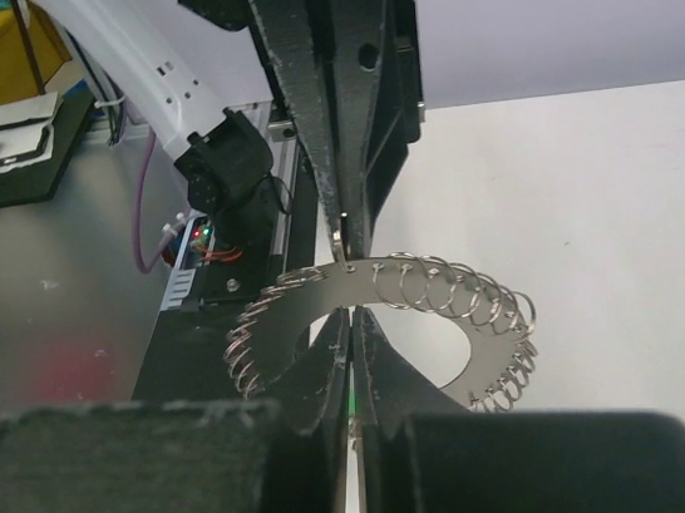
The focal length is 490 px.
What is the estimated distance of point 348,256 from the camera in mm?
194

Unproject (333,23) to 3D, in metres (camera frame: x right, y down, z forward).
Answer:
(-0.003, -0.085, 0.179)

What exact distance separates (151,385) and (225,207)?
0.613 feet

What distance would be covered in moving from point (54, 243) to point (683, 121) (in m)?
0.82

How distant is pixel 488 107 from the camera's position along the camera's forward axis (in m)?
0.70

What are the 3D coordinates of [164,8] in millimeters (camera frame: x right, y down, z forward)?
(-250, -350, 697)

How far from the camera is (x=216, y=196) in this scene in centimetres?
48.3

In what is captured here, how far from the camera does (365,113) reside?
186 millimetres

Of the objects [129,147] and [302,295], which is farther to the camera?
[129,147]

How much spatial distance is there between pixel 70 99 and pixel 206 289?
22.36 inches

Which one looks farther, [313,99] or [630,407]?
[630,407]

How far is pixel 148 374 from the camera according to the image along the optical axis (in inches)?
18.63

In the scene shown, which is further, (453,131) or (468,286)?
(453,131)

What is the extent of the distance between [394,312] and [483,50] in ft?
1.53

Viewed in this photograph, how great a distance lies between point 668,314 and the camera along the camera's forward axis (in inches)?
17.05

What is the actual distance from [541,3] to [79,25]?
0.58 meters

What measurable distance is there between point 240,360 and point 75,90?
0.88m

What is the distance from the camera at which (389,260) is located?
0.622 feet

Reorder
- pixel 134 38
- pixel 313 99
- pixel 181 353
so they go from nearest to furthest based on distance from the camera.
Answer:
pixel 313 99 < pixel 134 38 < pixel 181 353

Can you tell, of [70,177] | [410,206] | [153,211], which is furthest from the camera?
[70,177]

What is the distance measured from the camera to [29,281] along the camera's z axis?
1.948 ft

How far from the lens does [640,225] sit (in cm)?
50.8

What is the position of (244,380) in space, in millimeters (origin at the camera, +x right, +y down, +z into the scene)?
(-43, 55, 215)
